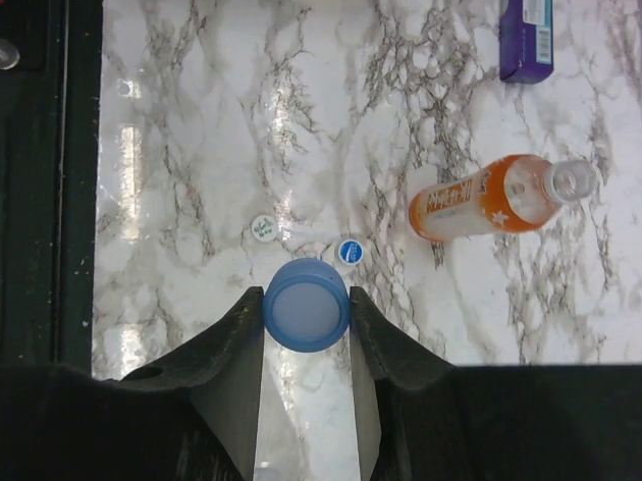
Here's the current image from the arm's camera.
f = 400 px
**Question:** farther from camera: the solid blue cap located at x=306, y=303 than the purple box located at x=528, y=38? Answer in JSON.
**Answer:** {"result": false}

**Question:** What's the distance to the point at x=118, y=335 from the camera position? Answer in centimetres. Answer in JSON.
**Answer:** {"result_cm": 40.4}

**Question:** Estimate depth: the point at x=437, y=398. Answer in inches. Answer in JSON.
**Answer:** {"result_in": 1.7}

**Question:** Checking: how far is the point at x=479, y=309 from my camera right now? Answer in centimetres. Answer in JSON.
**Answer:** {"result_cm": 48.9}

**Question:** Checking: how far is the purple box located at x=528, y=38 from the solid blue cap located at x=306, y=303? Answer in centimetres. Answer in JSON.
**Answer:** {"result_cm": 50.2}

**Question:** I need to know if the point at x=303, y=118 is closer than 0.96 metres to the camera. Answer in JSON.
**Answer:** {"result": true}

